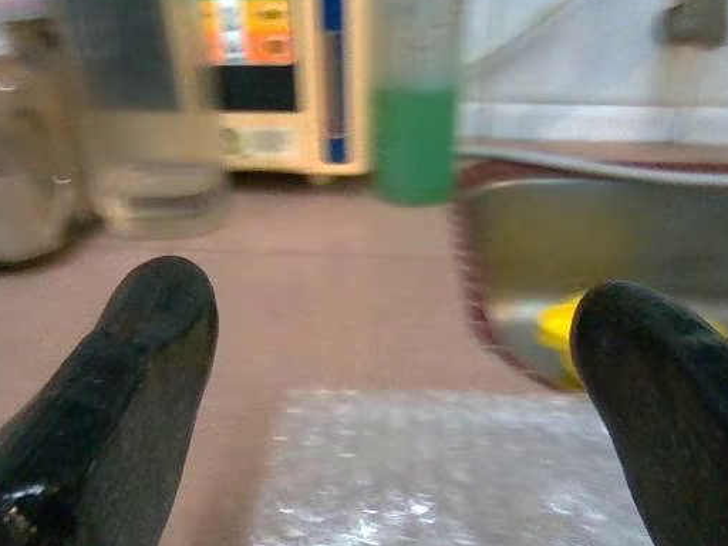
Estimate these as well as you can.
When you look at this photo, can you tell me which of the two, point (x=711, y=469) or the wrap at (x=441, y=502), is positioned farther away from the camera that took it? The wrap at (x=441, y=502)
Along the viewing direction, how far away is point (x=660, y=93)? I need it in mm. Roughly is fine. 555mm
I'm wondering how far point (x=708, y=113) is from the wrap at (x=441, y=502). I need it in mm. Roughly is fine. 553mm
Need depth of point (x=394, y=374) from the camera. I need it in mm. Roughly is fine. 248mm
